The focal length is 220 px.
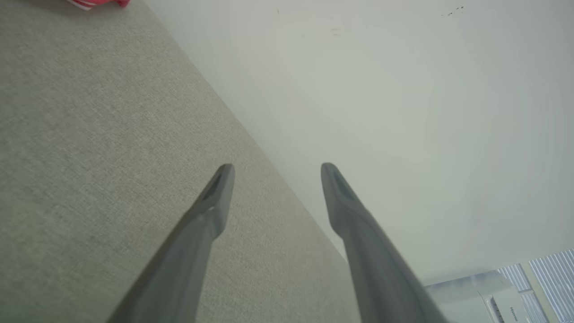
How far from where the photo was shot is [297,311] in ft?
1.029

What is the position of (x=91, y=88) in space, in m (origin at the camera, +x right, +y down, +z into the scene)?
(-0.177, -0.060, 0.193)

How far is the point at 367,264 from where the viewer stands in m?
0.061

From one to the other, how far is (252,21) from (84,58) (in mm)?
399

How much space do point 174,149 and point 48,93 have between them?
11.3cm

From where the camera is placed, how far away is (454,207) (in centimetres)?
79.0

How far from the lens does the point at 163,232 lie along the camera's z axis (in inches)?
7.70

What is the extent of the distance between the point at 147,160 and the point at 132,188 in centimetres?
3.3

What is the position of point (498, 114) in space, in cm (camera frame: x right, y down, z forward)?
(59.8, -11.2, 59.3)

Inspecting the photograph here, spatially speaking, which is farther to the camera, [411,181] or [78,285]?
[411,181]

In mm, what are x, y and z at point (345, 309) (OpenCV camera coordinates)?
(129, 340, 471)

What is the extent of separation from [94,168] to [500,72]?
81.7 centimetres

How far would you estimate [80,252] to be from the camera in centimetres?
14.1

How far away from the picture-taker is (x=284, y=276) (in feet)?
1.060

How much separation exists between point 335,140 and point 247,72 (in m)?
0.318

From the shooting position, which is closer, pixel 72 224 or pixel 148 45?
pixel 72 224

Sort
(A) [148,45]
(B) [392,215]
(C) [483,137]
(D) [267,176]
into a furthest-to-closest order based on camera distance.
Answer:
(B) [392,215], (C) [483,137], (D) [267,176], (A) [148,45]

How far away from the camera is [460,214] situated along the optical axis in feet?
2.648

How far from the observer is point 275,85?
23.17 inches

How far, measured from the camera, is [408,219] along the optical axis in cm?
83.7

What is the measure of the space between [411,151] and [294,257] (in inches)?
20.24

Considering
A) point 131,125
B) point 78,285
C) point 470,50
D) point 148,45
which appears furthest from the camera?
point 470,50
